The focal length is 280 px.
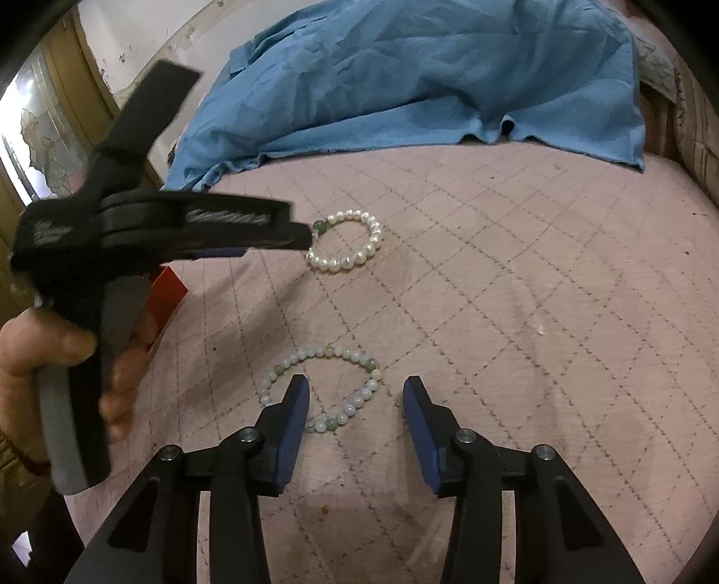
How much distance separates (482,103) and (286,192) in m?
0.303

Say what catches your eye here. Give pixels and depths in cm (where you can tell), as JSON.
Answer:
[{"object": "pearl bracelet", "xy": [360, 257]}, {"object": "crumpled blue cloth", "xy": [405, 81], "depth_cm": 28.4}, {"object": "pale green bead bracelet", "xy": [355, 357]}, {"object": "red box", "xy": [169, 292], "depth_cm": 22.2}]

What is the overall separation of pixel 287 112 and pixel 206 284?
336 millimetres

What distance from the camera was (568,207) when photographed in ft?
0.545

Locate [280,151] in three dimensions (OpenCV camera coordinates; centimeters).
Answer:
(-13.4, -28.5, 42.7)

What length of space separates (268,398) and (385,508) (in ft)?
0.287

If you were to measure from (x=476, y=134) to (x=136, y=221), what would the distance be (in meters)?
0.352

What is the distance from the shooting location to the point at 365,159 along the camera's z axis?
30.9 centimetres

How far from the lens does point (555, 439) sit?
87 millimetres

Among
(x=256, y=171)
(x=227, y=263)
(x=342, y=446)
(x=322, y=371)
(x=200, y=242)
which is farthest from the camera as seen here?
(x=256, y=171)

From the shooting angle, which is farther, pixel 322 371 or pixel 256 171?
pixel 256 171

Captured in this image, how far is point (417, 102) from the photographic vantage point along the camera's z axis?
1.021 feet

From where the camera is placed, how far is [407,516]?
90 millimetres

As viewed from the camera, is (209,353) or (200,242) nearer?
(200,242)

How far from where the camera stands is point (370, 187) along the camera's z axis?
10.10 inches

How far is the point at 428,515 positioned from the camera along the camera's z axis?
8.7 cm

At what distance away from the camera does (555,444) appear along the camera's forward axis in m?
0.086

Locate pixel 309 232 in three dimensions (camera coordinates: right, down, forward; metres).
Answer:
(-0.031, -0.052, 0.180)
